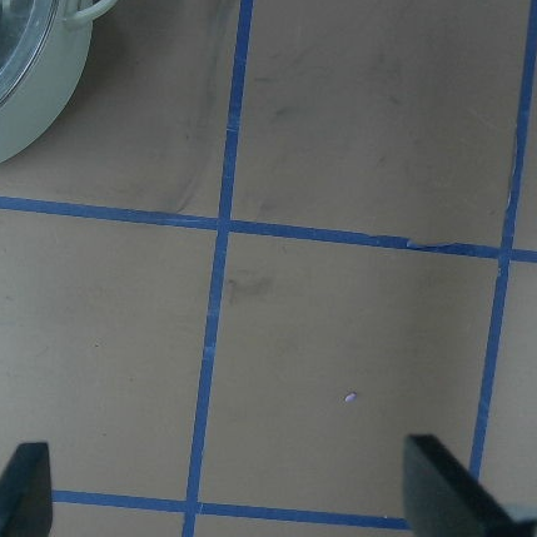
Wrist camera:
TCP delta to the pot at 58,86	left: 3.7 in, up: 5.4 in and forward: 9.4 in
